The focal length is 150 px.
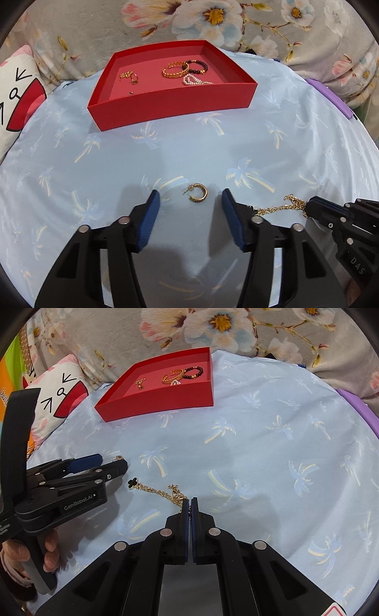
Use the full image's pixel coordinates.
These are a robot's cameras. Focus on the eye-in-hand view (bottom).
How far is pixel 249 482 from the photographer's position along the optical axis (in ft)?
0.435

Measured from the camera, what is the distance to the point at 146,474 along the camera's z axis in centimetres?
16.2

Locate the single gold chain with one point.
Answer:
[160,491]

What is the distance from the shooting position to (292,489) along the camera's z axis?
117mm

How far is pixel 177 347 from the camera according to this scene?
1.227 feet

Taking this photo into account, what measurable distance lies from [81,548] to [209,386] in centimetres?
27.4

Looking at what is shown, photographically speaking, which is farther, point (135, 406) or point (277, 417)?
point (135, 406)

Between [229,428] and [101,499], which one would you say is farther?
[229,428]

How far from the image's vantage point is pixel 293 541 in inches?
3.46

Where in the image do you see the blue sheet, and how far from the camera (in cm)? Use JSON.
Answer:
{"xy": [260, 450], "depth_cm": 15.4}

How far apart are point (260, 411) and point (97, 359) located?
2.148ft

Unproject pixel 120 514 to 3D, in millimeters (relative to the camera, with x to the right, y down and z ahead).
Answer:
(-71, 49, 134)

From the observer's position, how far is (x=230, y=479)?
140 millimetres

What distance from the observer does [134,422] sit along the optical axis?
0.245 m

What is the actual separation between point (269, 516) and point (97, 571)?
12.8cm

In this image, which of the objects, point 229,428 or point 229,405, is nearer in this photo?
point 229,428

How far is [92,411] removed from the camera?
0.348 meters

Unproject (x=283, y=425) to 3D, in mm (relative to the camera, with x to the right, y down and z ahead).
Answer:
(131, -59, 172)

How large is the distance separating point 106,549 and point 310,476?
0.736 ft
